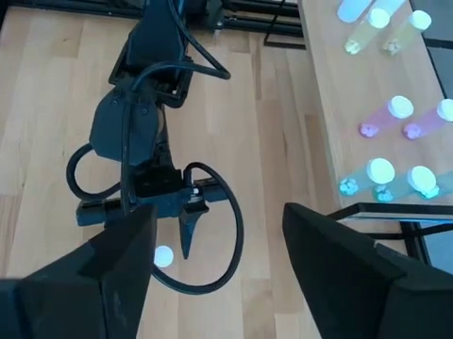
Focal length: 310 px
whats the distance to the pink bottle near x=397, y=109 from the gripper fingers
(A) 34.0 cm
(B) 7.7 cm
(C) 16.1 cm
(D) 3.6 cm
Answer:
A
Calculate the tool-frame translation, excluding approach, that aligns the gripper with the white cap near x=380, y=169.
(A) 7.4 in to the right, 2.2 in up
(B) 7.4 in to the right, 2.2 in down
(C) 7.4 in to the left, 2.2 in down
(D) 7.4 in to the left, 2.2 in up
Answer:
B
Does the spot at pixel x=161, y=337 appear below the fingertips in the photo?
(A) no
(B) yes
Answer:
B
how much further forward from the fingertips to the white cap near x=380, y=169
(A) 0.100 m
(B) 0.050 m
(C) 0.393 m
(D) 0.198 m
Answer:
D
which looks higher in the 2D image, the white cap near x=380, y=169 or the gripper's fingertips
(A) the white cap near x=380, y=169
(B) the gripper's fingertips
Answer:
A
